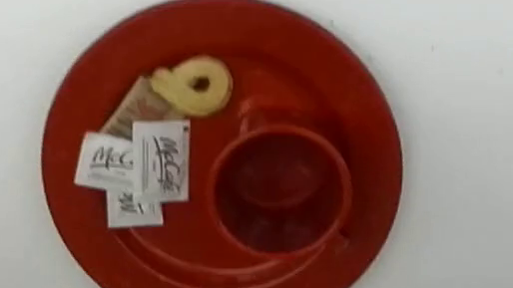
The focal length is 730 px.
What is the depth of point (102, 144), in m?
0.52
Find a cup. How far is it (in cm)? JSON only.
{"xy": [281, 190], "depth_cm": 52.9}
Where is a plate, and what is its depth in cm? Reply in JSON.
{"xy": [357, 272], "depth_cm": 54.2}
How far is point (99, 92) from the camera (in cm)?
50.9
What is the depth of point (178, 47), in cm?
49.7
